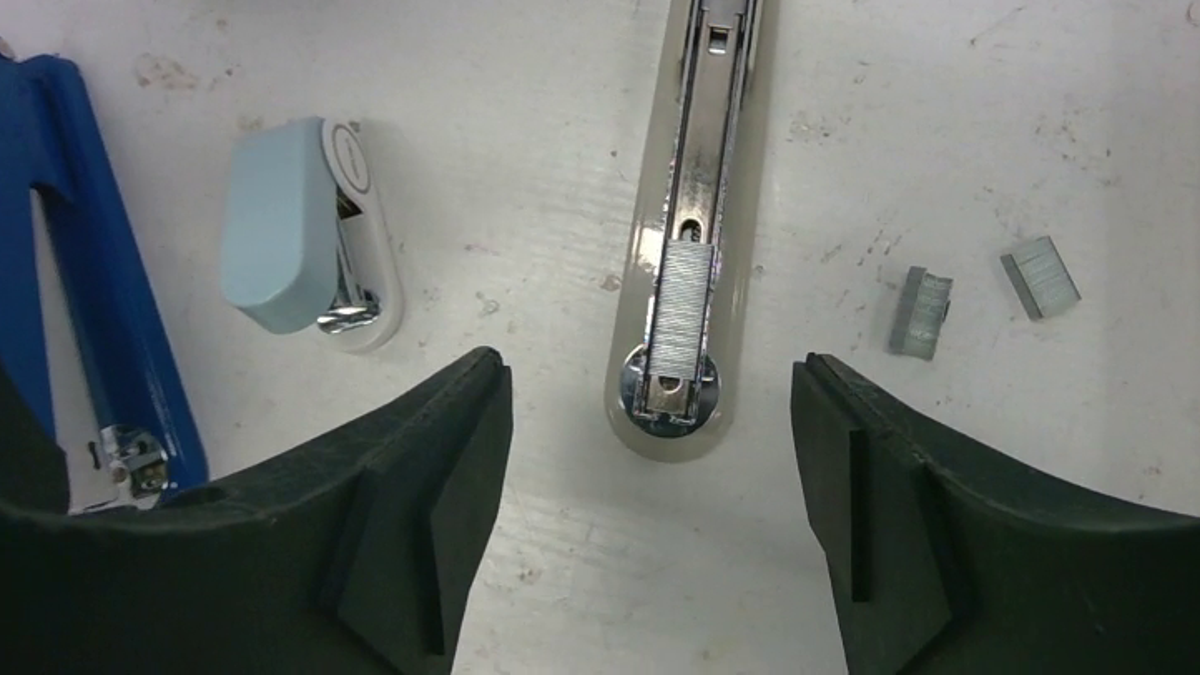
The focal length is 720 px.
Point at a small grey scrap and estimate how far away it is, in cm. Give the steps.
Location: (1039, 276)
Endpoints: (1023, 245), (1058, 313)
Size in pixels = √((1058 - 1023)² + (313 - 245)²) = 76 px
Actual size ≈ 2.1 cm
Distance = focal length · actual size / size in pixels = 720 · 2.1 / 76 = 19.9 cm
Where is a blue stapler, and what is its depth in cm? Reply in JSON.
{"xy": [35, 150], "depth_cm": 20.6}
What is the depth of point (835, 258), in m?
0.212
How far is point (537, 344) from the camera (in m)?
0.213
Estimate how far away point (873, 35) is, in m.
0.219
